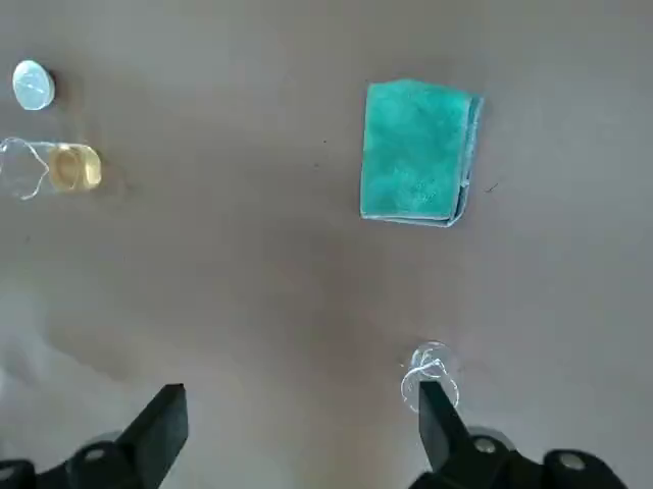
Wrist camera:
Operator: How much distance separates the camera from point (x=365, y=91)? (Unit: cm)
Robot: Approximately 44.1 cm
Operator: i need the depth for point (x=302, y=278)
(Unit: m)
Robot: Approximately 0.512 m
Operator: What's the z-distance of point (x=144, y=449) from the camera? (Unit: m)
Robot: Approximately 0.129 m
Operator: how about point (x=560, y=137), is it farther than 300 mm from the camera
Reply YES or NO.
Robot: YES
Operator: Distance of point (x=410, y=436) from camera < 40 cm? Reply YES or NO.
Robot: NO
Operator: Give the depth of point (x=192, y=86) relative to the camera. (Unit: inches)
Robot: Approximately 20.1 in
